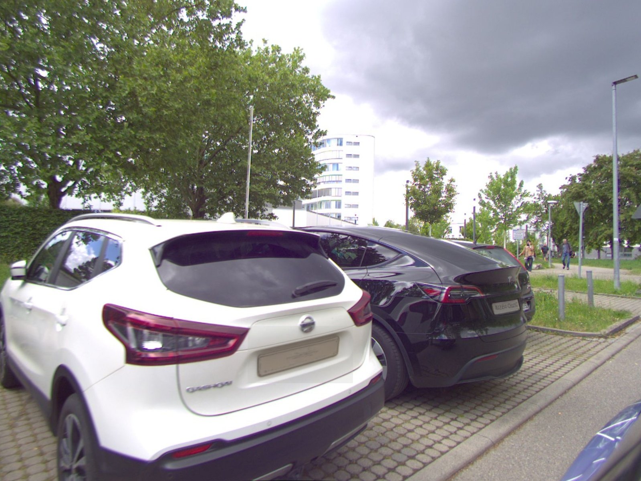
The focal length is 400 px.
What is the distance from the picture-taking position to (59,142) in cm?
1038

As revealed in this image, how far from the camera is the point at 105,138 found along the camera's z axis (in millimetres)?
11057

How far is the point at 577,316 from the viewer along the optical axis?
755 cm

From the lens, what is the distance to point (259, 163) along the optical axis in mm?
21725

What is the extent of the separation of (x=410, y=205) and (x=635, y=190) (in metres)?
25.9

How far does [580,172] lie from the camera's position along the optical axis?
41.5 metres

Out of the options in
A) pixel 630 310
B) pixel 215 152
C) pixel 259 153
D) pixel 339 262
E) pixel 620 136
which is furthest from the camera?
pixel 215 152

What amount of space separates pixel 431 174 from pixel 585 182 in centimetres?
2477

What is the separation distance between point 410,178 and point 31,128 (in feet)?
51.8

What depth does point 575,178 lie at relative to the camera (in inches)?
1643

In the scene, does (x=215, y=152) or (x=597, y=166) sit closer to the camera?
(x=215, y=152)

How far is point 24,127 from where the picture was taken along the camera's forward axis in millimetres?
10185

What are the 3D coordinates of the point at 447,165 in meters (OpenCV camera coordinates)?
(6.23, -3.55, 20.15)

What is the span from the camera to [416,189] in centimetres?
1956

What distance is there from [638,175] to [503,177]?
654 inches

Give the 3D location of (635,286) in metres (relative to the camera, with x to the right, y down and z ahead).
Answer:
(9.12, 1.28, 12.31)

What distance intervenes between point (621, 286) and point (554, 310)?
602 centimetres

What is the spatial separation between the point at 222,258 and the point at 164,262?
299mm

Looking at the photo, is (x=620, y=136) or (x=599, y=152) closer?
(x=620, y=136)

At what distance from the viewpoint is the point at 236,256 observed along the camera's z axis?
215cm

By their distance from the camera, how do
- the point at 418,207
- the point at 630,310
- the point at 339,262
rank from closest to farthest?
the point at 339,262, the point at 630,310, the point at 418,207

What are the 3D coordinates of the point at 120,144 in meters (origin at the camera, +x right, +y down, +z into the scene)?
(-5.80, -2.69, 11.10)
